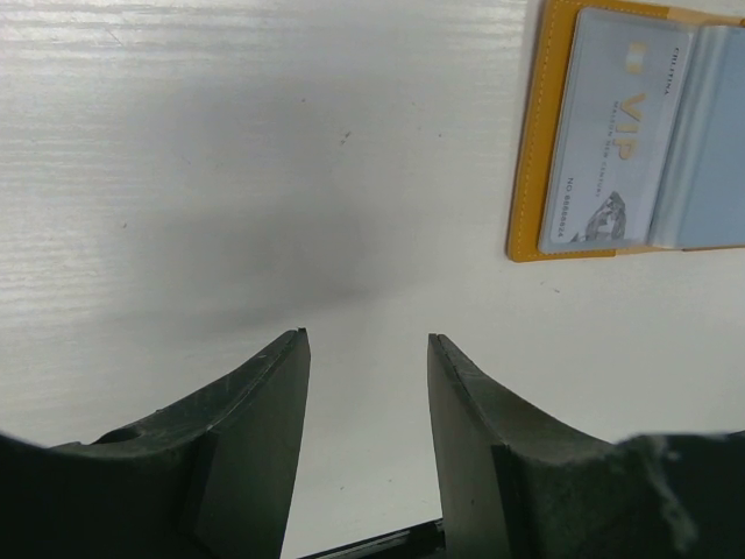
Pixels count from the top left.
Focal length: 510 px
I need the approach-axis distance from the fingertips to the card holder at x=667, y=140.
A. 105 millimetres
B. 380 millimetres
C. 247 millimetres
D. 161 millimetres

A. 105 millimetres

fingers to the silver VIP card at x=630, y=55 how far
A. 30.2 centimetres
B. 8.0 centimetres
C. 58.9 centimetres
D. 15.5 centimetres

D. 15.5 centimetres

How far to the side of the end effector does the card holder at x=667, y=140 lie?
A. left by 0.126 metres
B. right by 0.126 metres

B. right by 0.126 metres

